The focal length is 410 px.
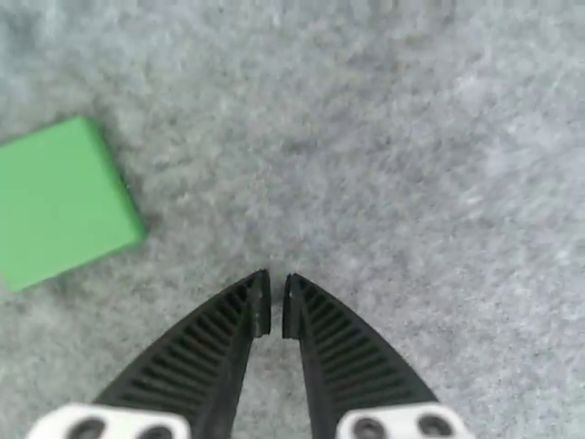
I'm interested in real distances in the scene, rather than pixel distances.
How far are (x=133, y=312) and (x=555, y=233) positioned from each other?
0.433ft

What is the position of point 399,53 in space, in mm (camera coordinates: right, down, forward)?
(32, -47, 121)

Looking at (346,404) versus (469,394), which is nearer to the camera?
(346,404)

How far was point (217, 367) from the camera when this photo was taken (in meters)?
0.090

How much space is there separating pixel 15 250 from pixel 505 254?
0.140m

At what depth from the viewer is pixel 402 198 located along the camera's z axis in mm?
125

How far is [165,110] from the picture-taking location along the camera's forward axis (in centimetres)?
11.6

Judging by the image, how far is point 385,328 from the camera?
0.129m

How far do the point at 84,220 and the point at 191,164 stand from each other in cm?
3.1

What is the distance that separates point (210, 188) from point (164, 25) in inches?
1.80

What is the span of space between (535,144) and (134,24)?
0.401ft

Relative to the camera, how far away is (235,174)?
119 millimetres

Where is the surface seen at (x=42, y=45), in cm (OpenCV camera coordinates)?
(-6.6, -4.5, 11.1)

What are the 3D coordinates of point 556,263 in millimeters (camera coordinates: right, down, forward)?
(86, 16, 134)

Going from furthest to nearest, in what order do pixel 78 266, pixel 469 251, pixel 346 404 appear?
pixel 469 251, pixel 78 266, pixel 346 404

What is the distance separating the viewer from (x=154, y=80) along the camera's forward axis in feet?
0.375

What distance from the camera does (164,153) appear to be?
0.117 metres

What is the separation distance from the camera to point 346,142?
122mm

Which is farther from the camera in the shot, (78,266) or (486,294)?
(486,294)

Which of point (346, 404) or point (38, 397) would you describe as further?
point (38, 397)

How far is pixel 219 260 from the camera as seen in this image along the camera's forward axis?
121 mm

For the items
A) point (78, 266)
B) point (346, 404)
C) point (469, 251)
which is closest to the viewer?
point (346, 404)
